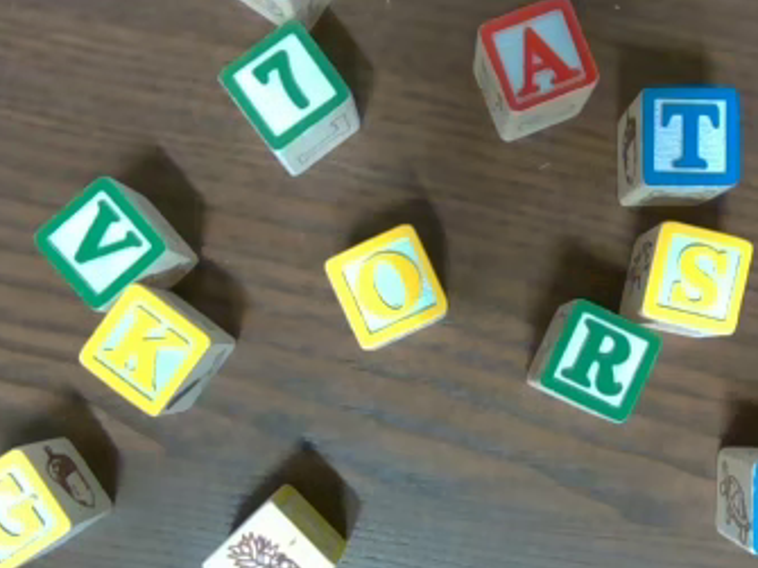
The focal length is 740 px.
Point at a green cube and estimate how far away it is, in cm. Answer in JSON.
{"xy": [598, 349], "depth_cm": 22.5}
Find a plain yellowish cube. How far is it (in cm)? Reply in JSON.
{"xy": [30, 498], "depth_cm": 22.1}
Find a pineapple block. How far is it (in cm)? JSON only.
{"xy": [277, 557], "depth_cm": 22.4}
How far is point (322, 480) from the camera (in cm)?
25.4
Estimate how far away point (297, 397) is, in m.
0.253
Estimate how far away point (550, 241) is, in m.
0.253
